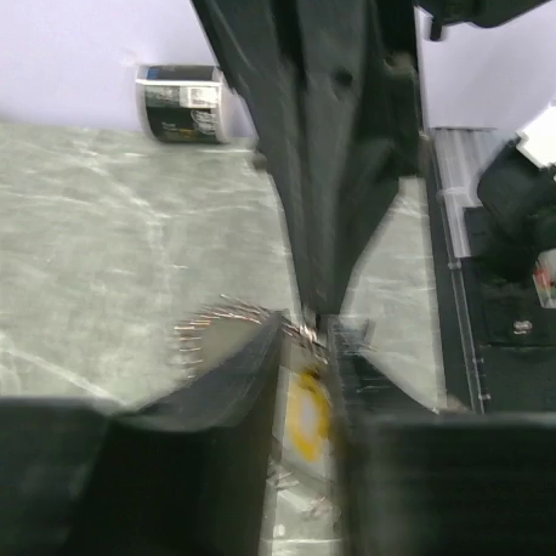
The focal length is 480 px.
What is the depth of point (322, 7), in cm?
13.9
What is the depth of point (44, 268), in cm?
51.8
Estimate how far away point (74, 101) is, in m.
0.729
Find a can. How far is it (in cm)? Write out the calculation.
Location: (186, 101)
Edges: (139, 105), (234, 105)
Size in pixels = 234 - 139 = 95 px
Real size ≈ 12.6 cm
Depth = focal length × real size / size in pixels = 480 × 12.6 / 95 = 63.7 cm
